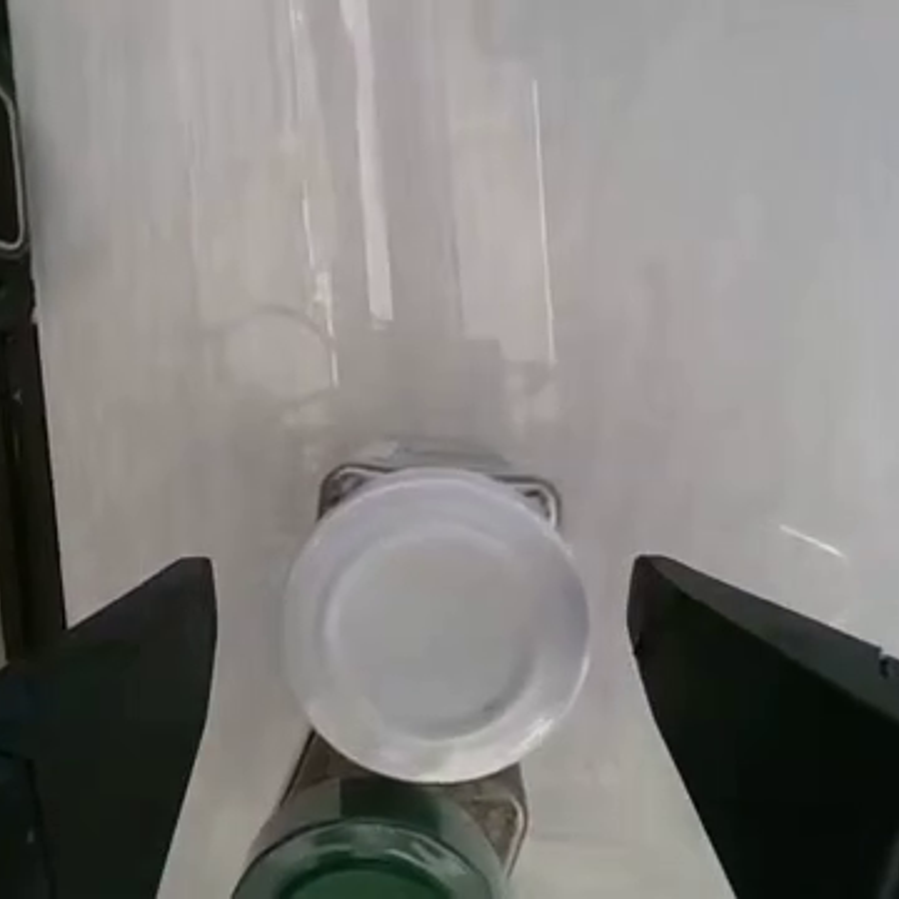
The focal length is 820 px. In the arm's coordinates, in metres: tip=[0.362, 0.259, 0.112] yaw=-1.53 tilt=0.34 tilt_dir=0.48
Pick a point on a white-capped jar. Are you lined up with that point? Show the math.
White-capped jar: pixel (433, 620)
Spot straight below the gripper: (435, 574)
Error right in the image ≈ 0.000 m
Error up in the image ≈ -0.007 m
Image right, in the arm's axes = (cos(yaw), sin(yaw)) = (cos(-1.53), sin(-1.53)) = (0.041, -0.999)
Image up, in the arm's axes = (-sin(yaw), cos(yaw)) = (0.999, 0.041)
Move = error right * image right + error up * image up = 0.000 * (0.041, -0.999) + (-0.007) * (0.999, 0.041) = (-0.007, 0.000) m
Goal = tip + move = (0.362, 0.259) + (-0.007, 0.000) = (0.355, 0.259) m
Length of the move = sqrt((-0.007)^2 + 0.000^2) = 0.007 m
Lined up (within 0.02 m)? 0.007 < 0.02, so yes
